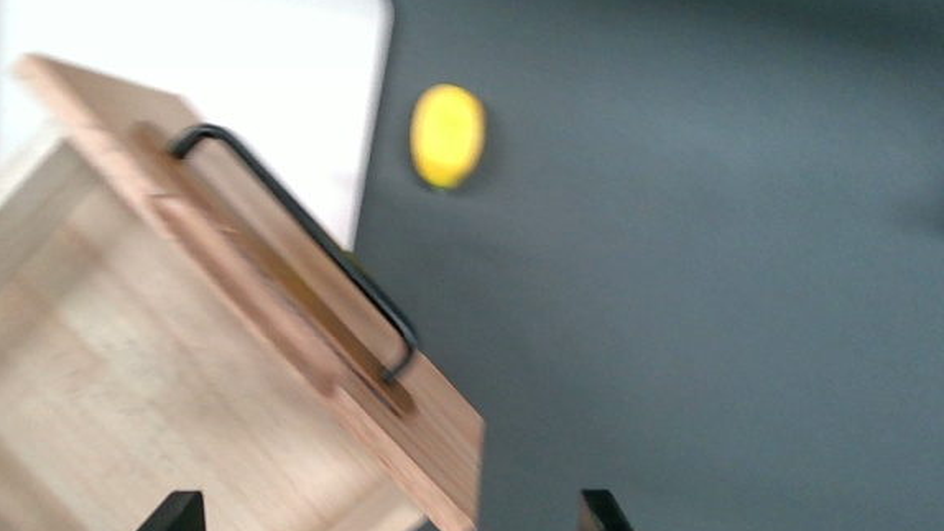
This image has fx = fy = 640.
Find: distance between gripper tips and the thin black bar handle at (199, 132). roughly 211 millimetres
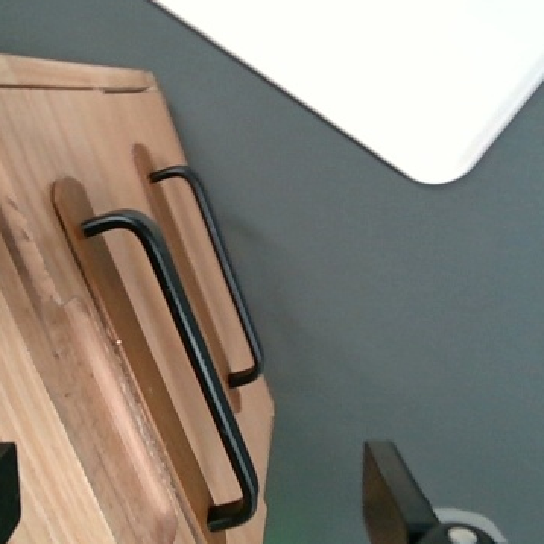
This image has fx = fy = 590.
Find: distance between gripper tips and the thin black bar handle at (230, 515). roughly 158 millimetres
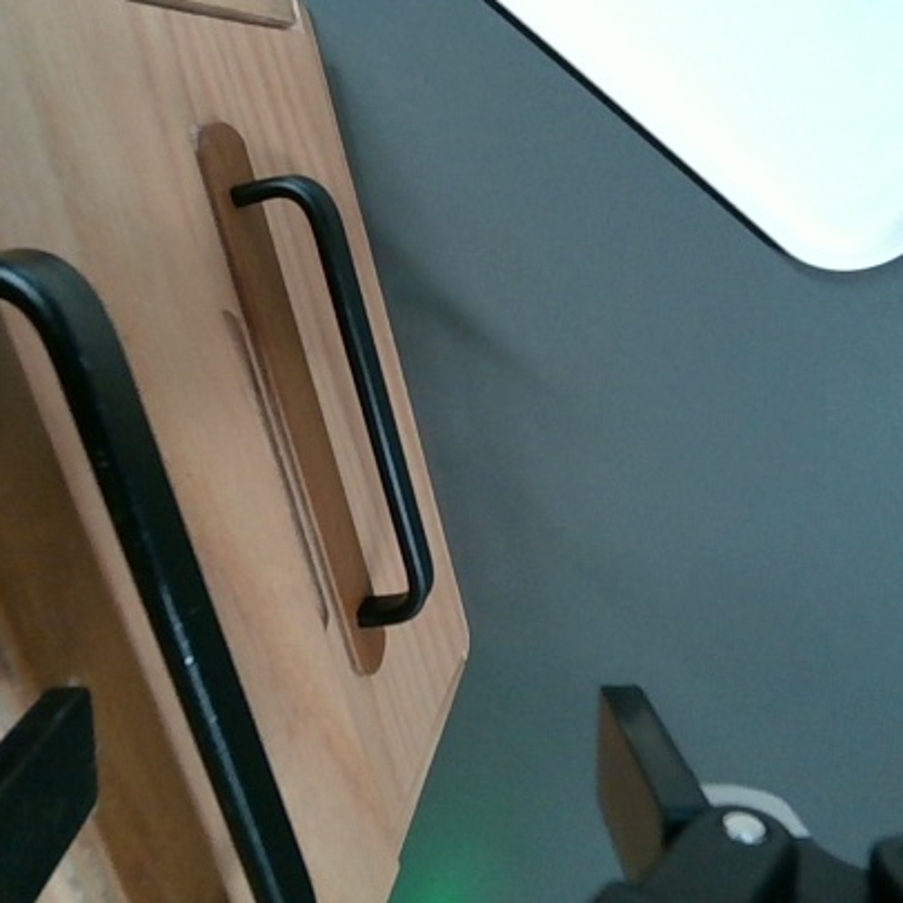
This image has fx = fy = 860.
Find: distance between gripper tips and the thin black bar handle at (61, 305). roughly 86 millimetres
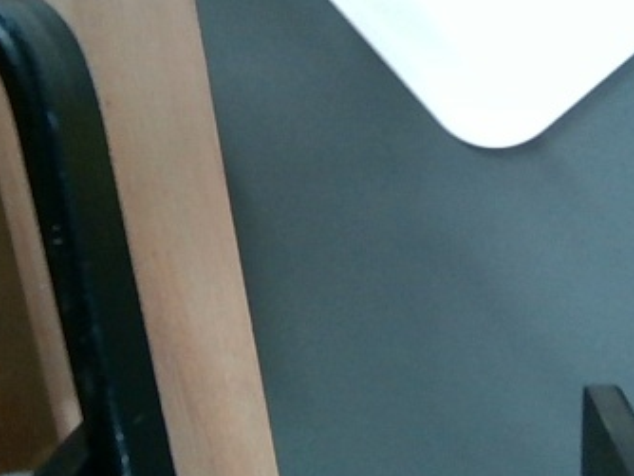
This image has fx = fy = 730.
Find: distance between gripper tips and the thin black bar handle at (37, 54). roughly 94 millimetres
